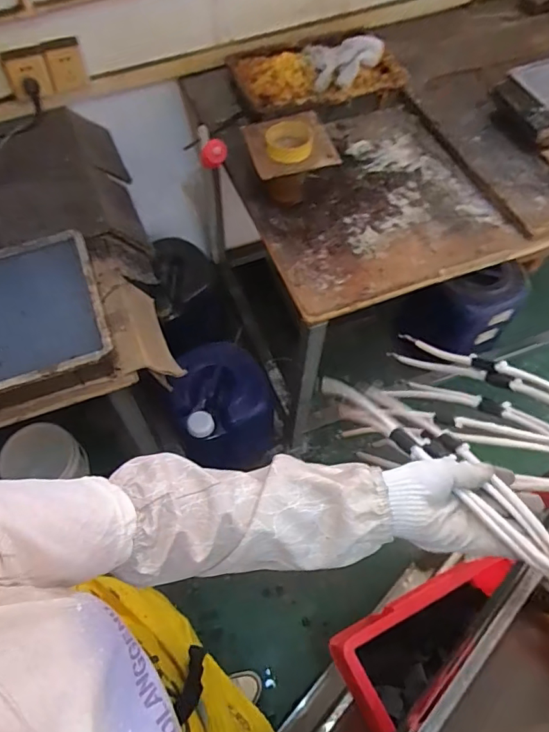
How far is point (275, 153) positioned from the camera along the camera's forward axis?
0.922 meters

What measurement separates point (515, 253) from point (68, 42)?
105.5cm

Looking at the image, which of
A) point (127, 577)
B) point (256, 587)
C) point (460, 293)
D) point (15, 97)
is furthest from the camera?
point (460, 293)

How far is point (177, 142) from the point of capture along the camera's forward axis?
1.340m

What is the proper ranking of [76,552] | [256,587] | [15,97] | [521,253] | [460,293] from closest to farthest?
[76,552] → [521,253] → [15,97] → [256,587] → [460,293]

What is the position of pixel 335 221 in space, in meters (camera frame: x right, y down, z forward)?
(0.117, -0.290, 1.021)

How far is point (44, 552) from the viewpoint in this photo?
279 mm

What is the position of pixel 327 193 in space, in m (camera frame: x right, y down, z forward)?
(0.104, -0.358, 1.060)

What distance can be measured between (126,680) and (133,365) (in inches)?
23.34

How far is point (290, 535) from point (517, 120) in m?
1.137

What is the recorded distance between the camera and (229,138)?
3.726 feet

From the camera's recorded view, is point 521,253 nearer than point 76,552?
No

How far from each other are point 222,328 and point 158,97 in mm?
800

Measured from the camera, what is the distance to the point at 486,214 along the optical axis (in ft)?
3.409

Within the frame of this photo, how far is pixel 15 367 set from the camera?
2.387ft

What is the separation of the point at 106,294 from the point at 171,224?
2.247 feet

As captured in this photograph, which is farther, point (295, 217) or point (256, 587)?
point (256, 587)

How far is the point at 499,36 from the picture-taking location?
1365 mm

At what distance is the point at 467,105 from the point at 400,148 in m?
0.184

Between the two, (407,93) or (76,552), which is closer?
(76,552)

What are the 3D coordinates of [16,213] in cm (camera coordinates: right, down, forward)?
(-56.9, -32.8, 103.0)

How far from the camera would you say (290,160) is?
92.5 cm

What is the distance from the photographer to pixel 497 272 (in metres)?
1.448
